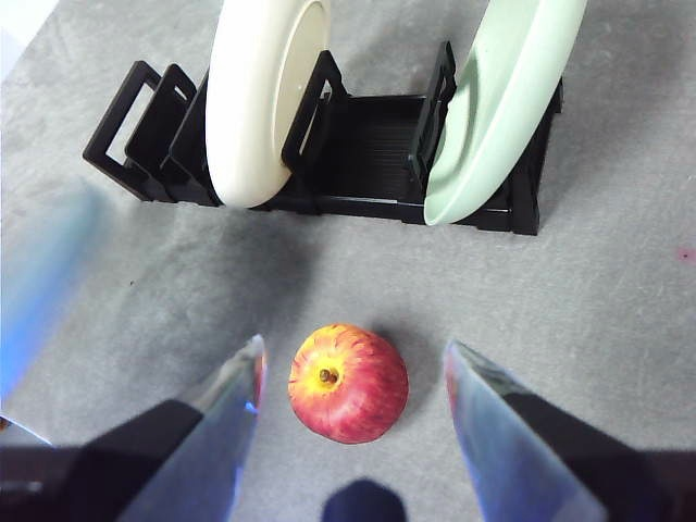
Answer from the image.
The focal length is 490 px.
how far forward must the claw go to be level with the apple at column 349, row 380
Something like 4.6 in.
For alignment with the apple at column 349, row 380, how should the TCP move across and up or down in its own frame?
It's 0.1 in to the left and 3.6 in down in the gripper's frame.
